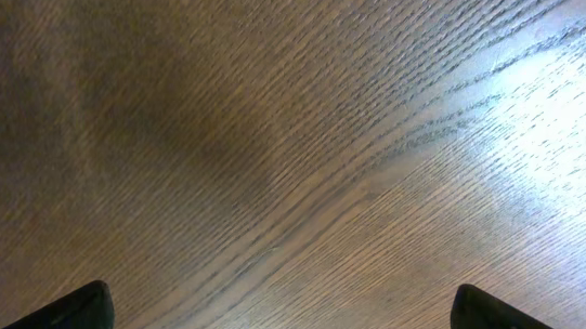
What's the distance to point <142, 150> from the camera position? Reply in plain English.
Point <142, 150> sits 0.140 meters from the camera.
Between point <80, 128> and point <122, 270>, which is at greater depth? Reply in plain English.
Given point <80, 128> and point <122, 270>, the farther one from the lens is point <122, 270>.
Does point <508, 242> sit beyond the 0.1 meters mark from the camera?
yes
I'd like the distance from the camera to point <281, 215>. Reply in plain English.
The range from the camera to point <281, 215> is 0.156 meters.
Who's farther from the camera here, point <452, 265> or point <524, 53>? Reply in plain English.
Seen from the camera, of point <452, 265> and point <524, 53> the further one is point <452, 265>.
